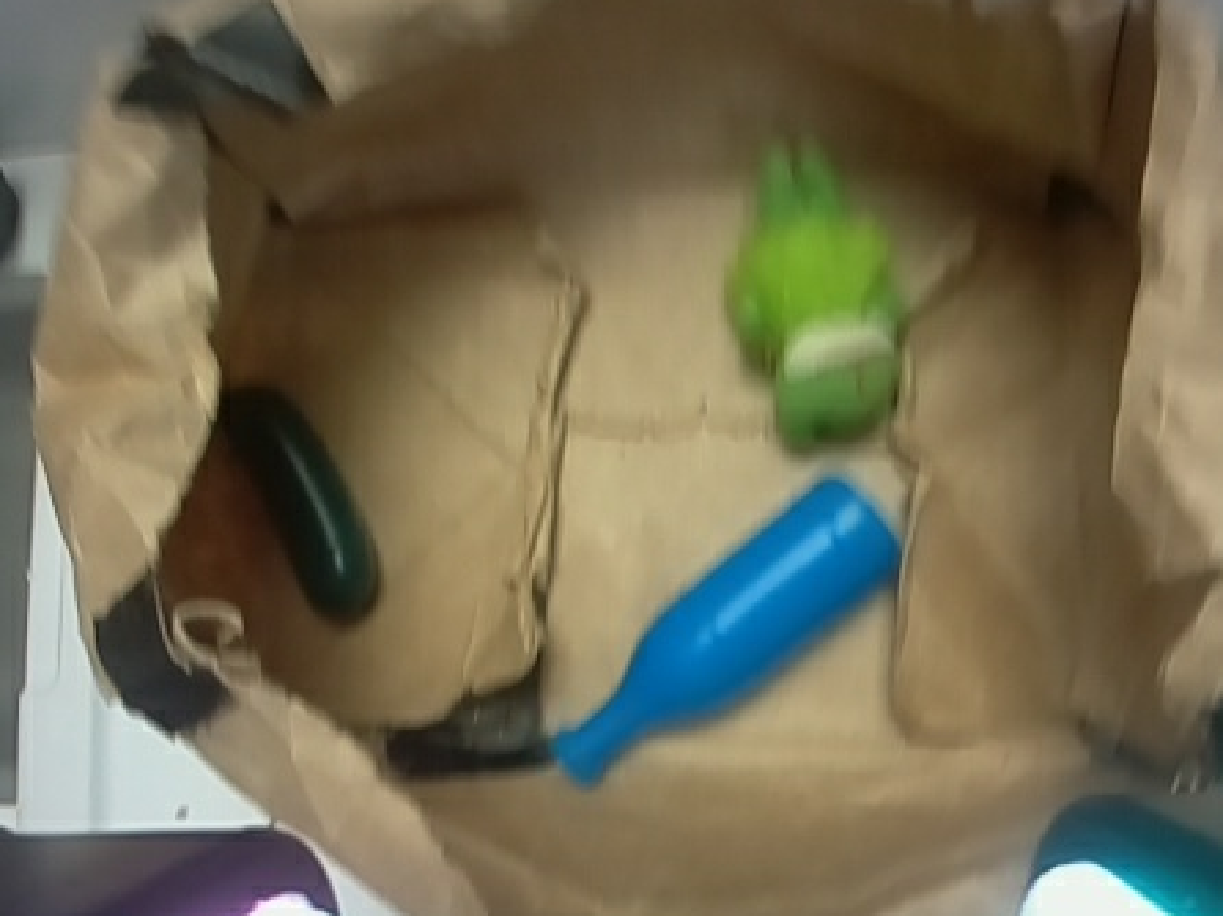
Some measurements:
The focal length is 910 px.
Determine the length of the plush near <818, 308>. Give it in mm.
86
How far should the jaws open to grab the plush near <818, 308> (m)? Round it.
0.05
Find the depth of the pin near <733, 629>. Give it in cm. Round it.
25
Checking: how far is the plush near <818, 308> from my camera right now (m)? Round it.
0.25
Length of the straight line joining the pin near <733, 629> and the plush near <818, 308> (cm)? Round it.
9
